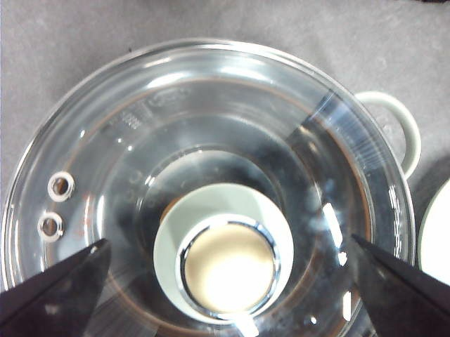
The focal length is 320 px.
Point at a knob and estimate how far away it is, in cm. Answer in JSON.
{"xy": [226, 259], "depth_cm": 13.5}
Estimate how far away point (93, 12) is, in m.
0.33
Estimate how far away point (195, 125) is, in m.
0.27
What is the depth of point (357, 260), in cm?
10.4
